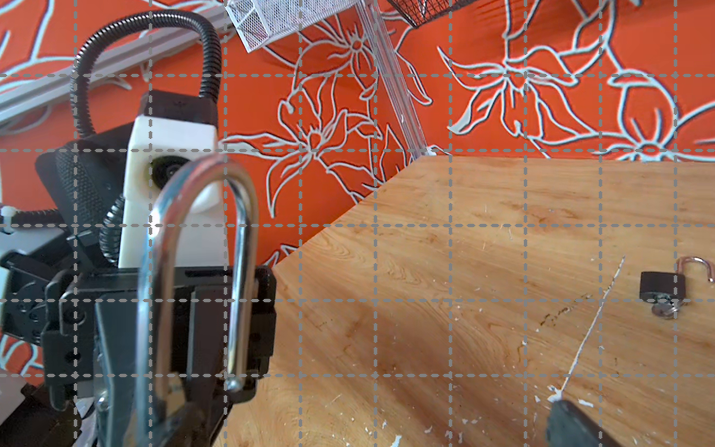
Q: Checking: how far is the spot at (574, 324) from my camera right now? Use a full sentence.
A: The camera depth at the spot at (574, 324) is 32.4 cm.
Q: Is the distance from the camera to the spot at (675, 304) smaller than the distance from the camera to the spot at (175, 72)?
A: Yep
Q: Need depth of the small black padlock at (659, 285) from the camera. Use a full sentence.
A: From the look of it, the small black padlock at (659, 285) is 30.2 cm from the camera.
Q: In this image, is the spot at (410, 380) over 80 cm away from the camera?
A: Nope
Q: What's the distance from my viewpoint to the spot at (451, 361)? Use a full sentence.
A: In camera coordinates, the spot at (451, 361) has a depth of 35.6 cm.
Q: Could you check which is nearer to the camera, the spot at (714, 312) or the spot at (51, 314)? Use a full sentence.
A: Of the spot at (714, 312) and the spot at (51, 314), nearest the camera position is the spot at (51, 314).
